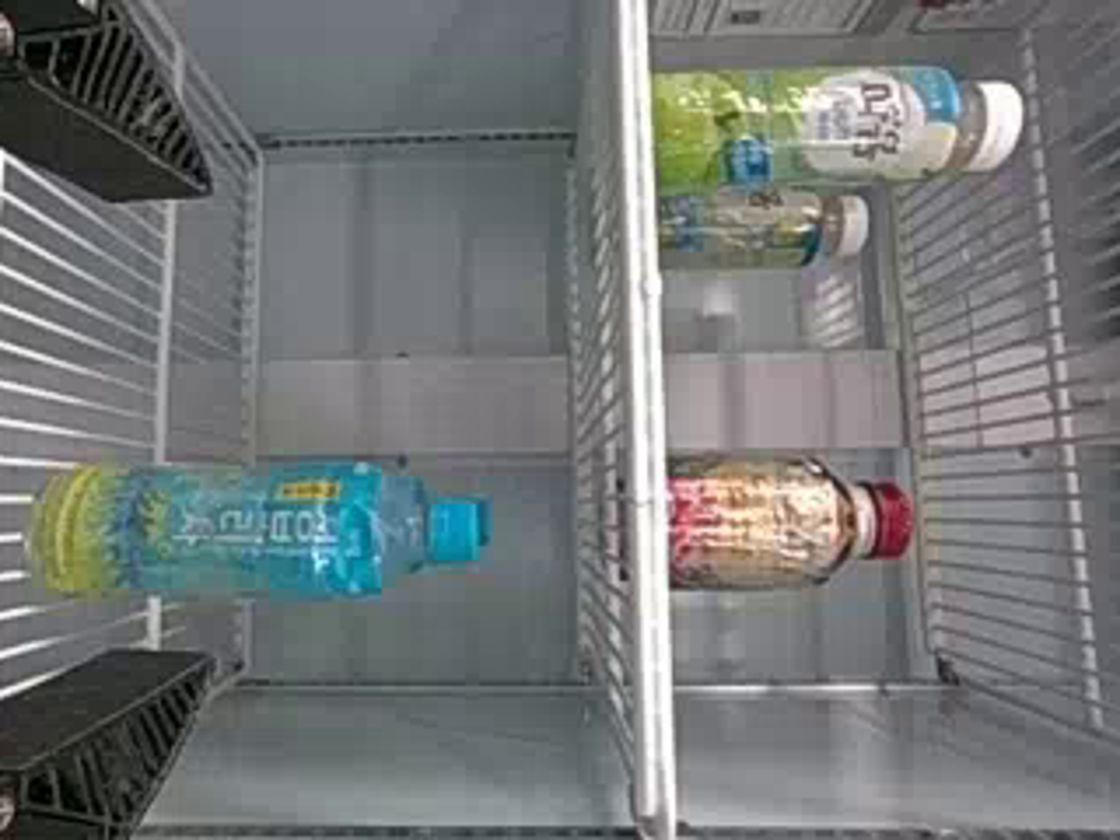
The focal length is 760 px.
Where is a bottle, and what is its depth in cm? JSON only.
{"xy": [775, 523], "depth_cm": 34.8}
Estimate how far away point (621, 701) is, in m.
0.429
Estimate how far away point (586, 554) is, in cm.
61.8
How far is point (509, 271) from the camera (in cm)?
68.4
